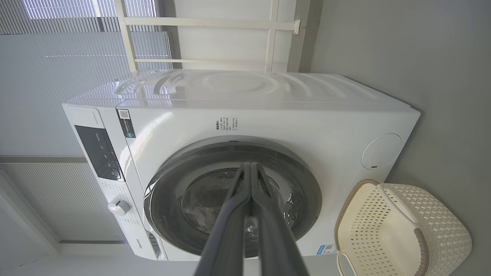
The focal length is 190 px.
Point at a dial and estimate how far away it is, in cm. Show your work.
Location: (118, 207)
Endpoints: (112, 200), (126, 214)
Span in the image = √((126 - 112)² + (214 - 200)²) = 20 px
True span ≈ 5.4 cm
Distance from the camera = focal length · true span / span in the image = 190 · 5.4 / 20 = 51.3 cm
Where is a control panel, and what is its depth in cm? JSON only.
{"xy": [99, 153], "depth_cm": 43.0}
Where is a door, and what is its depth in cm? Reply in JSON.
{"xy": [168, 199], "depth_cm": 46.3}
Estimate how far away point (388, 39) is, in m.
0.515
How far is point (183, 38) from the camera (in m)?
0.968
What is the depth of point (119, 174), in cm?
46.0
